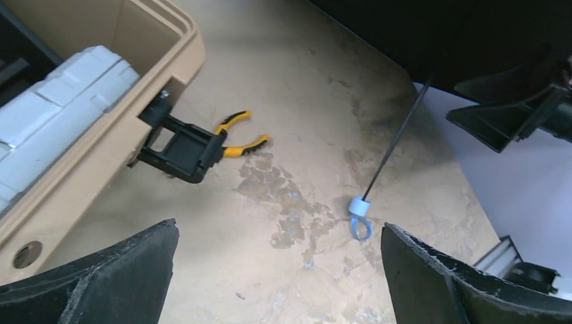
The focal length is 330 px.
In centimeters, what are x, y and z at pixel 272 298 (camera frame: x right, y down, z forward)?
(-1.7, 16.9, 40.7)

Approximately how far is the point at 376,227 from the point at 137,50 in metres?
0.439

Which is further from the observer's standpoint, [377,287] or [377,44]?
[377,44]

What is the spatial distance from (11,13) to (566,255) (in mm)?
998

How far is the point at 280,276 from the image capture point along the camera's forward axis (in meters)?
0.427

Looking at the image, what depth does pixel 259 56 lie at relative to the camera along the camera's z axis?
0.598m

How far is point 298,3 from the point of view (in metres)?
0.752

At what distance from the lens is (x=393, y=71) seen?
85.2cm

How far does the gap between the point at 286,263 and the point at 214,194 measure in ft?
0.431

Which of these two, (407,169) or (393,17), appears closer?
(407,169)

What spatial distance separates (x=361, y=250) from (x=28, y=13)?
49.4cm

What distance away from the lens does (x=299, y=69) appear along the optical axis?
0.643m

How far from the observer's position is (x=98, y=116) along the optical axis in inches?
9.06

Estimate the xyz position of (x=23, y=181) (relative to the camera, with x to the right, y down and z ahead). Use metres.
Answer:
(-0.144, 0.011, 0.186)

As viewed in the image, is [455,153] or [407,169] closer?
[407,169]

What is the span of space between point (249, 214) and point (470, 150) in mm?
636

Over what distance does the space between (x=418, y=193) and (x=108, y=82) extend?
1.951ft

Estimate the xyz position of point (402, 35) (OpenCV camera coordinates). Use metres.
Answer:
(0.279, -0.303, 0.798)

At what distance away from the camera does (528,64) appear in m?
0.443

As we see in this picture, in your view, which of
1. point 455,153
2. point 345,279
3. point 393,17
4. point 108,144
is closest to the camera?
point 108,144

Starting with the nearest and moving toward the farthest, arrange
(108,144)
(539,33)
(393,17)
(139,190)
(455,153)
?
(108,144), (139,190), (539,33), (393,17), (455,153)

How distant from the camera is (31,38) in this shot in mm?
302

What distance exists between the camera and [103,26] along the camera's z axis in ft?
1.003
